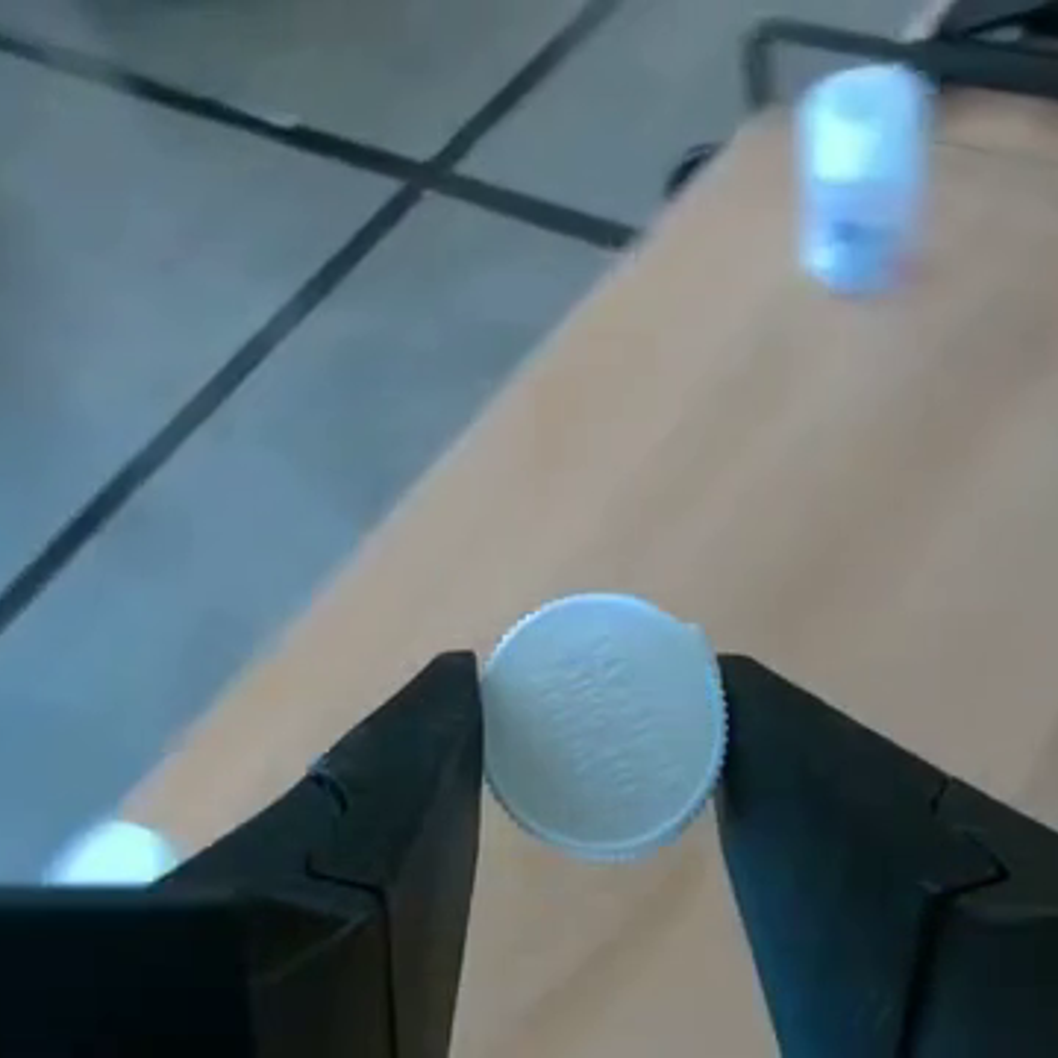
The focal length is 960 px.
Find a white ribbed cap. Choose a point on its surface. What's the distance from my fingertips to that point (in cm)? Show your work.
Where the fingertips would meet: pixel (611, 703), depth ≈ 11.0 cm
White ribbed cap: pixel (606, 700), depth ≈ 9.5 cm
Ahead = object depth − fingertip depth = 9.5 − 11.0 = -1.5 cm
Right of the fingertips ≈ -0.2 cm
Down from the fingertips ≈ -0.3 cm
Straight-line distance = √(ahead² + right² + down²) = √((-1.5)² + (-0.2)² + (-0.3)²) = 1.5 cm
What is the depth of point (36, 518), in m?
1.716
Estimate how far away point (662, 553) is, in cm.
27.6
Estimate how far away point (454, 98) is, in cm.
211.3
